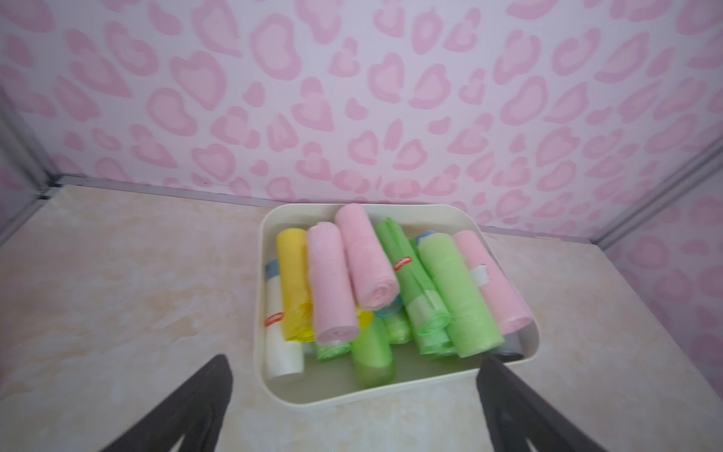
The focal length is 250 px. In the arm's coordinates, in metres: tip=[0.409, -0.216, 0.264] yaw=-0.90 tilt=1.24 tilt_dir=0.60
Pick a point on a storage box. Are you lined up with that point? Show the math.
Storage box: pixel (327, 387)
Where the gripper would land, going straight down: (304, 444)
Gap right in the image ≈ 0.021 m
Gap up in the image ≈ 0.051 m
Image right, in the arm's axes = (cos(yaw), sin(yaw)) = (cos(-0.90), sin(-0.90)) = (0.622, -0.783)
Image up, in the arm's axes = (-sin(yaw), cos(yaw)) = (0.783, 0.622)
Move = gap right × image right + gap up × image up = 0.021 × (0.622, -0.783) + 0.051 × (0.783, 0.622) = (0.053, 0.015) m
Target = tip + move = (0.409, -0.216) + (0.053, 0.015) = (0.462, -0.201) m
Length of the move = √(0.053² + 0.015²) = 0.055 m
Lined up (within 0.02 m)? 0.055 ≥ 0.02, so no
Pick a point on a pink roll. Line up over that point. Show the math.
Pink roll: pixel (505, 303)
Where the gripper would land, going straight down: (304, 444)
Gap right in the image ≈ 0.215 m
Gap up in the image ≈ 0.117 m
Image right, in the arm's axes = (cos(yaw), sin(yaw)) = (cos(-0.90), sin(-0.90)) = (0.622, -0.783)
Image up, in the arm's axes = (-sin(yaw), cos(yaw)) = (0.783, 0.622)
Move = gap right × image right + gap up × image up = 0.215 × (0.622, -0.783) + 0.117 × (0.783, 0.622) = (0.225, -0.096) m
Target = tip + move = (0.409, -0.216) + (0.225, -0.096) = (0.634, -0.312) m
Length of the move = √(0.225² + (-0.096)²) = 0.245 m
Lined up already (within 0.02 m)? 0.245 ≥ 0.02, so no
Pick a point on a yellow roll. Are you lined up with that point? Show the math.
Yellow roll: pixel (292, 237)
Where the gripper would land, going straight down: (304, 444)
Gap right in the image ≈ -0.049 m
Gap up in the image ≈ 0.197 m
Image right, in the arm's axes = (cos(yaw), sin(yaw)) = (cos(-0.90), sin(-0.90)) = (0.622, -0.783)
Image up, in the arm's axes = (-sin(yaw), cos(yaw)) = (0.783, 0.622)
Move = gap right × image right + gap up × image up = -0.049 × (0.622, -0.783) + 0.197 × (0.783, 0.622) = (0.124, 0.161) m
Target = tip + move = (0.409, -0.216) + (0.124, 0.161) = (0.533, -0.055) m
Length of the move = √(0.124² + 0.161²) = 0.203 m
Lined up (within 0.02 m)? 0.203 ≥ 0.02, so no
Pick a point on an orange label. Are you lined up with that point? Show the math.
Orange label: pixel (277, 317)
Where the gripper would land, going straight down: (304, 444)
Gap right in the image ≈ -0.051 m
Gap up in the image ≈ 0.109 m
Image right, in the arm's axes = (cos(yaw), sin(yaw)) = (cos(-0.90), sin(-0.90)) = (0.622, -0.783)
Image up, in the arm's axes = (-sin(yaw), cos(yaw)) = (0.783, 0.622)
Move = gap right × image right + gap up × image up = -0.051 × (0.622, -0.783) + 0.109 × (0.783, 0.622) = (0.054, 0.108) m
Target = tip + move = (0.409, -0.216) + (0.054, 0.108) = (0.463, -0.108) m
Length of the move = √(0.054² + 0.108²) = 0.121 m
Lined up (within 0.02 m)? 0.121 ≥ 0.02, so no
